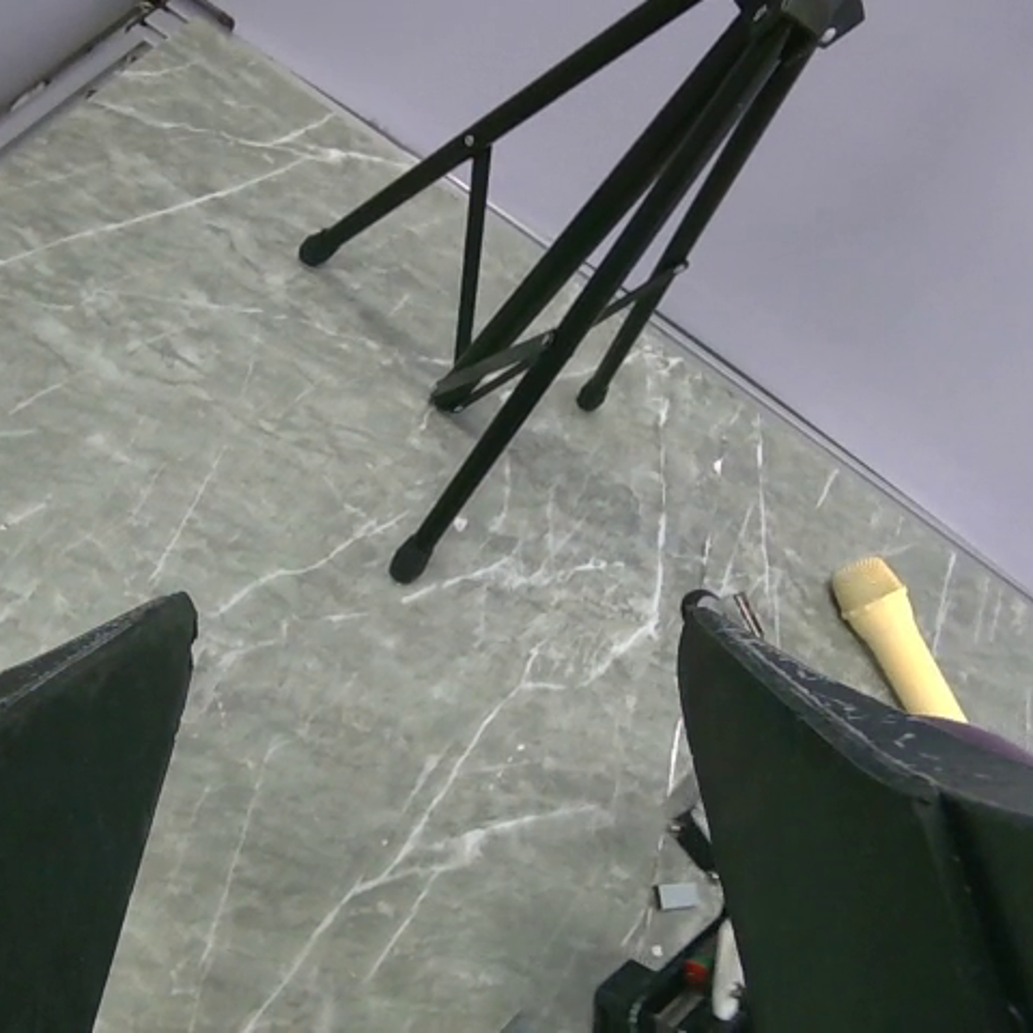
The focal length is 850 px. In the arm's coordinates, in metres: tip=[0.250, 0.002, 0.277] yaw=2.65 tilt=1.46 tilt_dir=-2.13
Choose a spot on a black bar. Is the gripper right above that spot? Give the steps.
Black bar: at (635, 33)
Where the gripper would land: (137, 860)
Gap right in the picture ≈ 0.088 m
Gap up in the picture ≈ 0.294 m
Picture right, in the arm's axes = (cos(yaw), sin(yaw)) = (cos(2.65), sin(2.65)) = (-0.882, 0.472)
Picture up, in the arm's axes = (-sin(yaw), cos(yaw)) = (-0.472, -0.882)
Move = gap right · picture right + gap up · picture up = 0.088 · (-0.882, 0.472) + 0.294 · (-0.472, -0.882) = (-0.216, -0.218) m
New position = tip + move = (0.250, 0.002) + (-0.216, -0.218) = (0.034, -0.216) m
Distance to move = √((-0.216)² + (-0.218)²) = 0.307 m
Lined up (within 0.02 m)? 0.307 ≥ 0.02, so no
